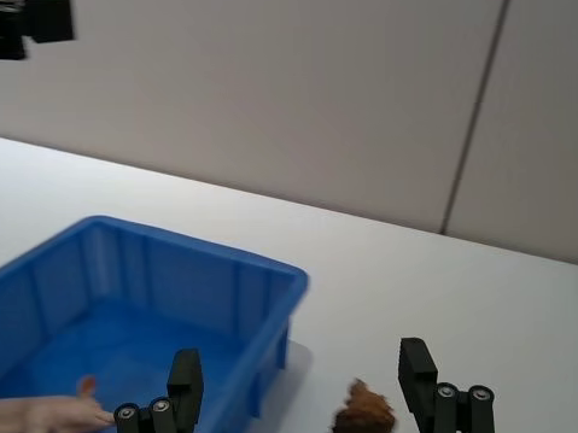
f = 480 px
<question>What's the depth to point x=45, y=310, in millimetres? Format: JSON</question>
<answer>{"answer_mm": 323}</answer>
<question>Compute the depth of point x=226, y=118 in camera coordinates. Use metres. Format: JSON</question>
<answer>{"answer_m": 0.578}</answer>
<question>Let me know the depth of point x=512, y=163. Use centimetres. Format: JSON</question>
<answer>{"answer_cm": 49.0}</answer>
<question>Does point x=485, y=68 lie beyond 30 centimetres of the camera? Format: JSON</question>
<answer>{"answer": true}</answer>
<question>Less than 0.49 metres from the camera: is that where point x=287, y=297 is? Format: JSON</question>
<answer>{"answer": true}</answer>
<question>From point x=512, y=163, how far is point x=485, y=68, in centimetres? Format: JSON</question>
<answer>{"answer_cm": 10.0}</answer>
